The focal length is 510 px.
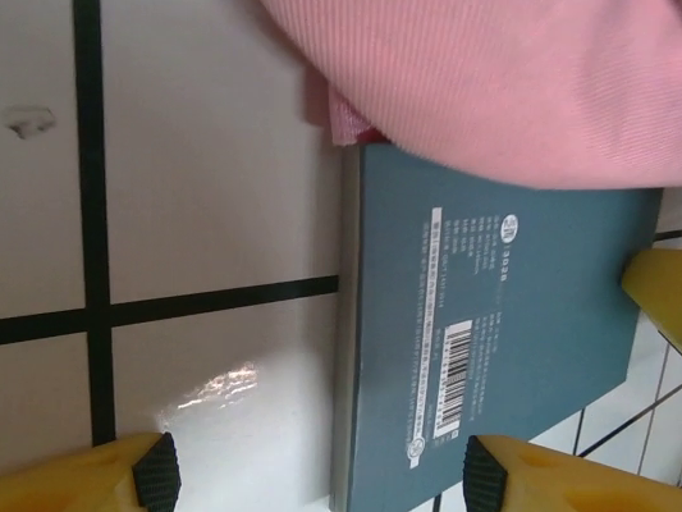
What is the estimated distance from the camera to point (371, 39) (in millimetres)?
72

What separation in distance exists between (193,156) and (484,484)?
0.07 meters

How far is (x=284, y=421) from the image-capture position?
11.0cm

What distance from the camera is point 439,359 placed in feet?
0.41

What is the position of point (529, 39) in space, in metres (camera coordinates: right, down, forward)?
(0.027, -0.032, 0.076)

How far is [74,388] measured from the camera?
0.08 metres

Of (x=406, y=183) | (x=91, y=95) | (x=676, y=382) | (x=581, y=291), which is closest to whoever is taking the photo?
(x=91, y=95)

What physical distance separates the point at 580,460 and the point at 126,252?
0.08m

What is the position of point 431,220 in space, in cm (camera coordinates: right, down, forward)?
(2.0, -0.8, 11.2)

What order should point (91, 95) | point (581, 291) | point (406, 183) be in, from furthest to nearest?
point (581, 291), point (406, 183), point (91, 95)

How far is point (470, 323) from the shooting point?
0.423 ft

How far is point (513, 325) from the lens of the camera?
0.468ft

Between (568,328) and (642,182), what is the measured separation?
5.5 cm

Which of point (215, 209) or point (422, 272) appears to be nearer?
point (215, 209)

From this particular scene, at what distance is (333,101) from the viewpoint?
0.302ft

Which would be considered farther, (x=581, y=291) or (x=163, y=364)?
(x=581, y=291)

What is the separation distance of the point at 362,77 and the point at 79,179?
0.148 feet

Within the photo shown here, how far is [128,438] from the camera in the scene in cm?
8.4

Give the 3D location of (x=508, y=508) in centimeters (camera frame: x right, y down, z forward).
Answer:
(2.5, 3.8, 7.6)

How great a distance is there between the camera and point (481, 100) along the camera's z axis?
0.08 meters

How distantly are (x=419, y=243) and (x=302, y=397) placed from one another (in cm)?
4.3

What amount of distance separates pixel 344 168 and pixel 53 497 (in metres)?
0.08
